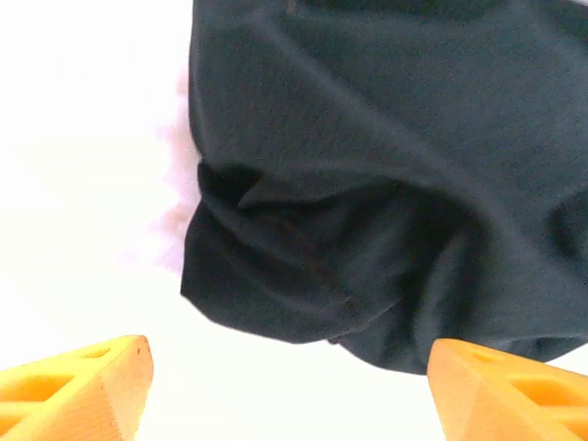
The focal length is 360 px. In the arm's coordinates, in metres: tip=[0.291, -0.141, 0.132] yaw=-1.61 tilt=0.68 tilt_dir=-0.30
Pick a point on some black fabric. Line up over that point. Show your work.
Black fabric: at (384, 163)
Going straight down, the gripper lands at: (252, 326)
Gap right in the image ≈ 0.037 m
Gap up in the image ≈ 0.061 m
Image right, in the arm's axes = (cos(yaw), sin(yaw)) = (cos(-1.61), sin(-1.61)) = (-0.039, -0.999)
Image up, in the arm's axes = (-sin(yaw), cos(yaw)) = (0.999, -0.039)
Move = gap right × image right + gap up × image up = 0.037 × (-0.039, -0.999) + 0.061 × (0.999, -0.039) = (0.059, -0.039) m
Target = tip + move = (0.291, -0.141) + (0.059, -0.039) = (0.350, -0.180) m
Distance to move = √(0.059² + (-0.039)²) = 0.071 m
Lined up before moving (within 0.02 m)? 0.071 ≥ 0.02, so no
